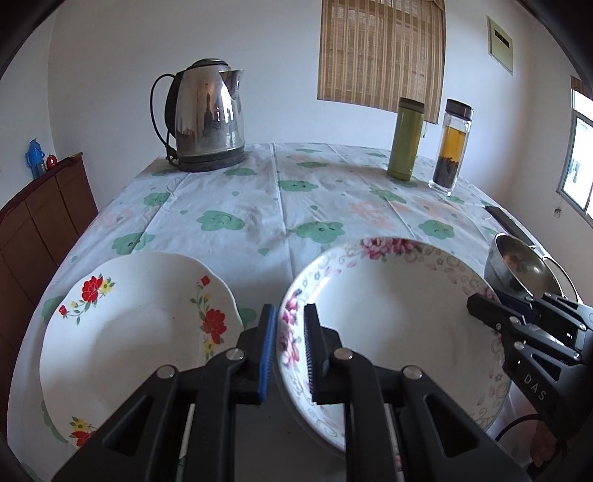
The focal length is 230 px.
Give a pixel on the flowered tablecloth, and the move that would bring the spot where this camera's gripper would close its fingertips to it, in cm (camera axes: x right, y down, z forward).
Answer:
(259, 207), offset (-4.1, -9.6, 16.6)

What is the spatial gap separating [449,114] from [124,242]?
2.008ft

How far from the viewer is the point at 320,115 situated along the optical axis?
1.48 meters

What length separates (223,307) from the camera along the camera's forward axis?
0.14 metres

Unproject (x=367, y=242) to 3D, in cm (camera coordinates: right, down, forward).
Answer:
(6.3, -0.9, 17.7)

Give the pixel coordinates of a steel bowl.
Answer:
(519, 263)

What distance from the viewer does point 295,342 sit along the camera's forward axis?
12.5cm

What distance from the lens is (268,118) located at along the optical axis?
4.753ft

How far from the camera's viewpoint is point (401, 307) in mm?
160

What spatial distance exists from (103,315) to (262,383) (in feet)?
0.56

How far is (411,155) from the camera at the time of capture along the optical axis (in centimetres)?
40.5

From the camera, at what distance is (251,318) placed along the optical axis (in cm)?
16.6

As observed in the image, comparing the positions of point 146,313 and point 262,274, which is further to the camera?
point 262,274

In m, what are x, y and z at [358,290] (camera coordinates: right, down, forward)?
(0.053, 0.028, 0.167)

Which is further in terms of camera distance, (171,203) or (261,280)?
(171,203)

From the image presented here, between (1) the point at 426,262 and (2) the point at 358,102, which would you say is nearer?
(1) the point at 426,262

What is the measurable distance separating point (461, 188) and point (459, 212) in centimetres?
21.6

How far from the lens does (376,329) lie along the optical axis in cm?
15.0

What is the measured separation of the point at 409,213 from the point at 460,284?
0.19m
